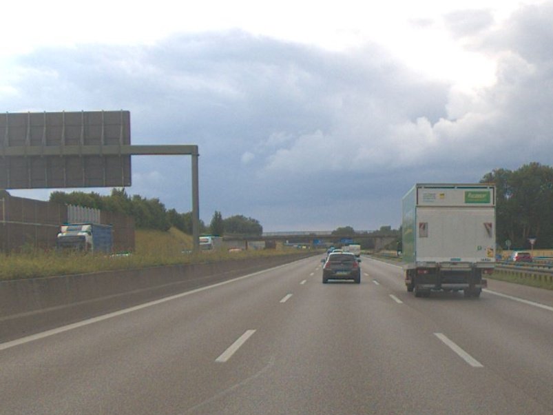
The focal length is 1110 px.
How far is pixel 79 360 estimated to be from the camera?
15302mm

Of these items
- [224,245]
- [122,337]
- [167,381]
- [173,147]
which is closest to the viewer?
[167,381]

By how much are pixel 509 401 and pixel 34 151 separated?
191 ft

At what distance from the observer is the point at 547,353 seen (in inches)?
641

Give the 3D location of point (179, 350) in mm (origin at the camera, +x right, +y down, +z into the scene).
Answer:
(-1450, 2047, 16796)

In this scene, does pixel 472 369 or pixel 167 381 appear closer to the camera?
pixel 167 381

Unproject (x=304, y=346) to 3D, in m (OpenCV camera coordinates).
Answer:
(0.45, 2.10, 17.61)

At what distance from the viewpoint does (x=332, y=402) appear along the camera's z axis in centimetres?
1108

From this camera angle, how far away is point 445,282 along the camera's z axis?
3383cm

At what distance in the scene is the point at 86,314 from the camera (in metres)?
26.3

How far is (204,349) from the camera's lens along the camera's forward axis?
16821 mm

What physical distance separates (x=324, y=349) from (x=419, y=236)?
16788 mm

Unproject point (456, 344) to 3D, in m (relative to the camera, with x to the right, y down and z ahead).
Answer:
(2.90, 2.09, 17.67)

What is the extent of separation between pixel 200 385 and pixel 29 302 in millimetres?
10249

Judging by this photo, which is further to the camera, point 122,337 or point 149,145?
point 149,145

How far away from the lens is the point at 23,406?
36.1 feet

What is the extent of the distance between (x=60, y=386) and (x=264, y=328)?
28.9 ft

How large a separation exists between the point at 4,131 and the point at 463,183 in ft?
133

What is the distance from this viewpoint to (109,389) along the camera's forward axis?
12.2m

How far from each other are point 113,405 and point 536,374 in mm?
5405

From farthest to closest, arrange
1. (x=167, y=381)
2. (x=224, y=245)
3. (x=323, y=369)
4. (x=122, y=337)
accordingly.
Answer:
(x=224, y=245)
(x=122, y=337)
(x=323, y=369)
(x=167, y=381)

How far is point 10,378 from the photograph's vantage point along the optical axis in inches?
532

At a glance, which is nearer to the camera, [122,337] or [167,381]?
[167,381]
